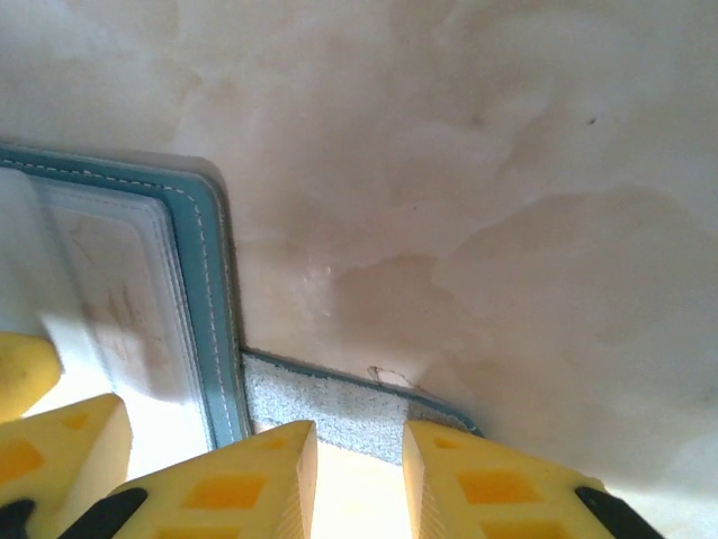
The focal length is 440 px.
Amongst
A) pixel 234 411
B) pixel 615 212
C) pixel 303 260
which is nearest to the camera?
pixel 615 212

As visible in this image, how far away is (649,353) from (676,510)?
37 mm

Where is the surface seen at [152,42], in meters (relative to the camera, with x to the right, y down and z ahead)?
(-0.034, -0.038, 0.073)

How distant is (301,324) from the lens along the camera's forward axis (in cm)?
9.2

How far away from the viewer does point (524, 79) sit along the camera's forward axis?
0.058 m

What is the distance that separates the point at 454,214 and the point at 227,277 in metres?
0.047

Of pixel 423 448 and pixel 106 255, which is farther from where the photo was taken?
pixel 106 255

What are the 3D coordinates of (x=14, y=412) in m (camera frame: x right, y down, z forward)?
(-0.087, 0.036, 0.110)

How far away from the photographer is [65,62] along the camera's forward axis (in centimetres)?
8.0

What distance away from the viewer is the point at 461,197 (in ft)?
0.223

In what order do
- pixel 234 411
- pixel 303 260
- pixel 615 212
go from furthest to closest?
1. pixel 234 411
2. pixel 303 260
3. pixel 615 212

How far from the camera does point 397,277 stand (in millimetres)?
79

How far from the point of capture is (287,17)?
0.064m

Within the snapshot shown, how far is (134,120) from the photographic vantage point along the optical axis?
82 millimetres

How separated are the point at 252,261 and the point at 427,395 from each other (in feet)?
0.145

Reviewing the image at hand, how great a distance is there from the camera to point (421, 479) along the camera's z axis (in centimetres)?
7.2

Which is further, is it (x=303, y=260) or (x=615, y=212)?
(x=303, y=260)

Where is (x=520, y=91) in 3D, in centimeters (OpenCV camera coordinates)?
(2.1, -2.4, 5.9)

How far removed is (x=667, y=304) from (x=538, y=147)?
0.101 feet

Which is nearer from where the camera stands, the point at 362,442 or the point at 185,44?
the point at 185,44

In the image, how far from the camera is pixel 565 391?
3.08 inches

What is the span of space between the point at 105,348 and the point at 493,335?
0.095 meters

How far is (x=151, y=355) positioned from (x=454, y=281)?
76 millimetres
